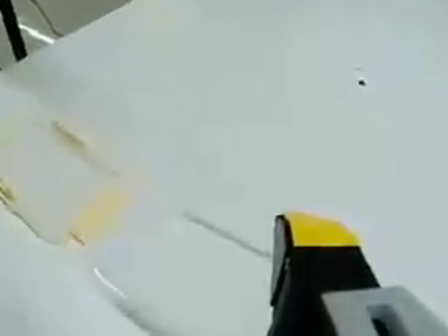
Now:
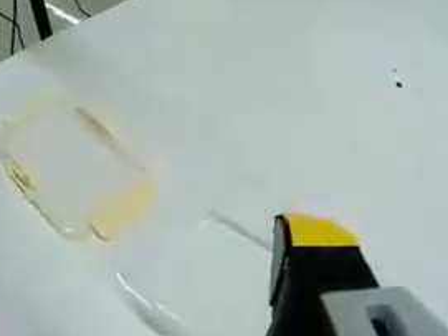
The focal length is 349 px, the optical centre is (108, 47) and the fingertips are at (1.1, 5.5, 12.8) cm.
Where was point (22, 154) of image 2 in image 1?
[3, 169]
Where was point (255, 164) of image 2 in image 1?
[228, 169]
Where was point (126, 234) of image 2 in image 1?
[103, 237]
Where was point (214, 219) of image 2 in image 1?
[187, 219]
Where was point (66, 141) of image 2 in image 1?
[44, 155]
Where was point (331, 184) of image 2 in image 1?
[304, 184]
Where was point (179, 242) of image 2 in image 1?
[155, 243]
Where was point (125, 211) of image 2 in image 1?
[103, 217]
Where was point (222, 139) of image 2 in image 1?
[194, 147]
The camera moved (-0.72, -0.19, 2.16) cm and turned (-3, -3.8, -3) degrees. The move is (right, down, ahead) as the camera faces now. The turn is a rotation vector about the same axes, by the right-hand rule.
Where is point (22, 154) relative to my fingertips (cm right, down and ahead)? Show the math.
Match in image 1: (3, 169)
Lens distortion: too large to triangulate
Estimated depth ≈ 36.5 cm
Right of the camera ≈ -9.6 cm
Down from the camera ≈ 11.8 cm
Offset = (right, down, depth) - fingertips = (-9.6, 11.8, 36.5) - (1.1, 5.5, 12.8) = (-10.7, 6.3, 23.7) cm
Between the fingers? no
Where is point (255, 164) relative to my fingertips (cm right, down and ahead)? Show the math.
Match in image 1: (228, 169)
Lens distortion: too large to triangulate
Estimated depth ≈ 30.5 cm
Right of the camera ≈ 14.3 cm
Down from the camera ≈ 11.4 cm
Offset = (right, down, depth) - fingertips = (14.3, 11.4, 30.5) - (1.1, 5.5, 12.8) = (13.2, 5.9, 17.7) cm
Between the fingers? no
